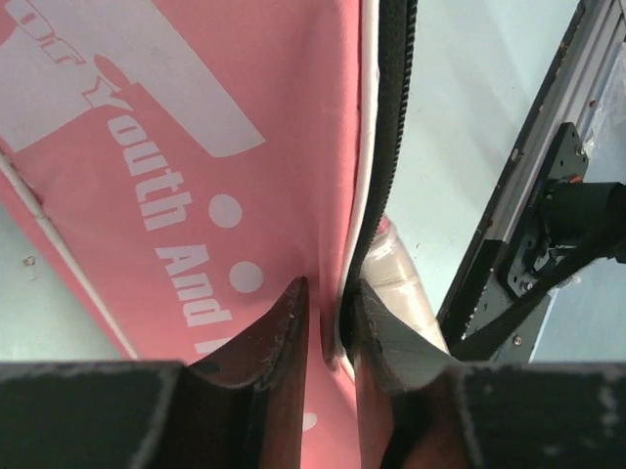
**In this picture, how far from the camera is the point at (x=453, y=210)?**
~13.2 inches

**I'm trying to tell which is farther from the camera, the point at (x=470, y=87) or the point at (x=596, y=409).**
the point at (x=470, y=87)

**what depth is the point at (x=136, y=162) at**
~6.5 inches

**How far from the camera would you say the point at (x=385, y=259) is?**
~5.7 inches

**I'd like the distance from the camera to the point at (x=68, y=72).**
~6.4 inches

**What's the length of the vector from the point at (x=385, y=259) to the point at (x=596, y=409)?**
~4.5 inches

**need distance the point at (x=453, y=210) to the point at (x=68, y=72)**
~10.7 inches

